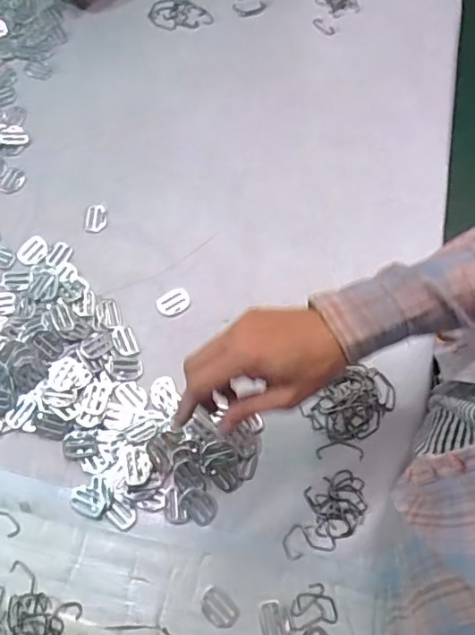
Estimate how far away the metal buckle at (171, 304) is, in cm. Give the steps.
Edge pixels: (155, 302), (191, 302)
Real span ≈ 3.7 cm
Apparent span = 191 - 155 = 36 px
Focal length ≈ 560 px
Depth = focal length × real span / apparent span = 560 × 3.7 / 36 = 57.6 cm
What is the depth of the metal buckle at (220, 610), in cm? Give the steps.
Edge pixels: (204, 592), (235, 623)
Real span ≈ 3.9 cm
Apparent span = √((235 - 204)² + (623 - 592)²) = 44 px
Depth = focal length × real span / apparent span = 560 × 3.9 / 44 = 49.6 cm
